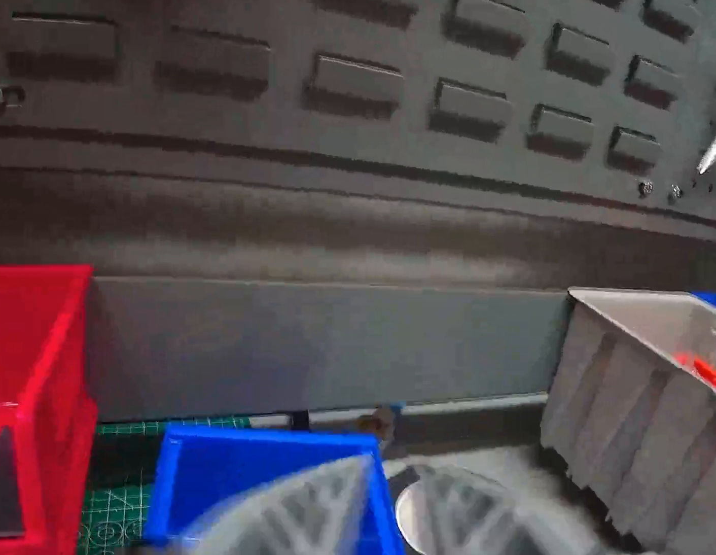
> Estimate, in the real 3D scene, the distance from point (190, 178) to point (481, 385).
9.1 in
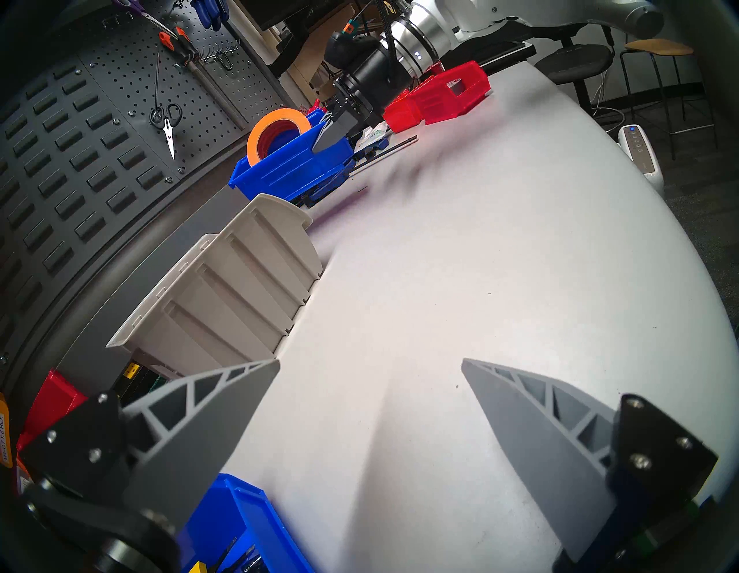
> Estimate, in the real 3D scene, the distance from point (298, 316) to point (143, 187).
16.1 in
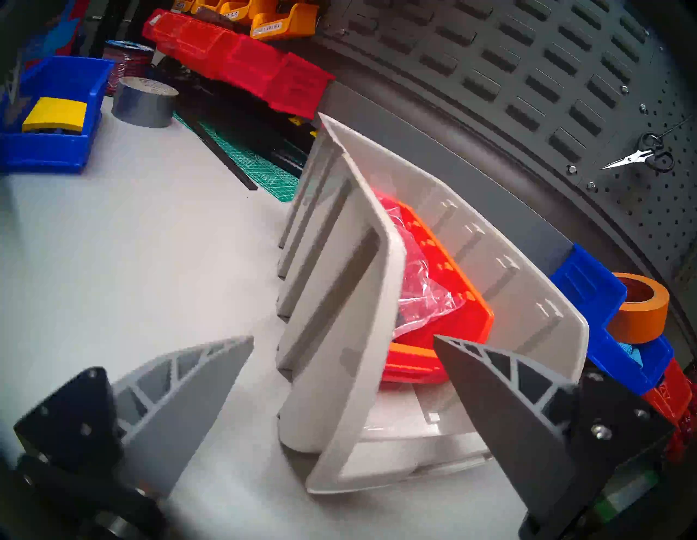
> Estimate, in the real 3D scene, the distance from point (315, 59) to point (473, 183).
14.1 in
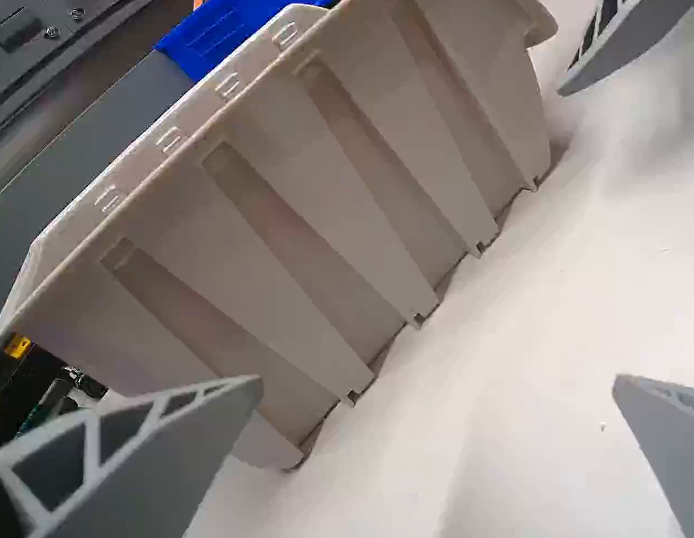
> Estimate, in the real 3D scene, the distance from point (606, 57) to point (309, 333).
6.3 in
